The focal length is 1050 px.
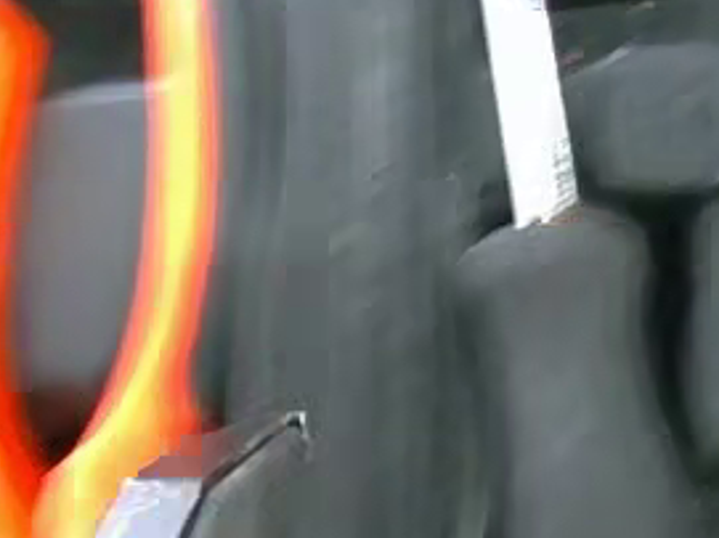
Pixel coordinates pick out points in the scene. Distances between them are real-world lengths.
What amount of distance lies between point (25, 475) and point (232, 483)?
1.94 inches

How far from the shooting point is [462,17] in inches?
5.27

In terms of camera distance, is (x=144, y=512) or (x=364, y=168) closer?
(x=144, y=512)

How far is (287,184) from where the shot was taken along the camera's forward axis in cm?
12.6

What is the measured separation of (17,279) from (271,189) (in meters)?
0.04

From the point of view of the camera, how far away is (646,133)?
0.12 m

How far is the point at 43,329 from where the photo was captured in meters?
0.14

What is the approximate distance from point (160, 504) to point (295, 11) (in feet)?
0.25

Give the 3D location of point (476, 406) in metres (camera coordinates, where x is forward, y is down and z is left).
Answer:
(0.114, 0.015, -0.013)

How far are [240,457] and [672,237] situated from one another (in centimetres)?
5.9

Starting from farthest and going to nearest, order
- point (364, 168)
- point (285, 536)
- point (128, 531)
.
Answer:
point (364, 168)
point (285, 536)
point (128, 531)

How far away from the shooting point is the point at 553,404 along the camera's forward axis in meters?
0.11

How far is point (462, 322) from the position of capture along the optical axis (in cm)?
11.7

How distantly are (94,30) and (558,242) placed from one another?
77 millimetres

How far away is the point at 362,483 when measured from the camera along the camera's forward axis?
0.11m

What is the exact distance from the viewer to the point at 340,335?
115mm

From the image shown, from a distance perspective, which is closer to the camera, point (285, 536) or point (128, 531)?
point (128, 531)

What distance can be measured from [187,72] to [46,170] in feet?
0.07

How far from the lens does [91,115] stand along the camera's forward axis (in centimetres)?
14.7

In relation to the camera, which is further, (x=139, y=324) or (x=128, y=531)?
(x=139, y=324)

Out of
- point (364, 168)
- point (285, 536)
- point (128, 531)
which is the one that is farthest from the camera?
point (364, 168)

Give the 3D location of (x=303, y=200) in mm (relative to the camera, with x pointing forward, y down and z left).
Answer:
(124, -8, 6)

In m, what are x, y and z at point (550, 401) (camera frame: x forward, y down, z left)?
(0.111, 0.014, -0.021)
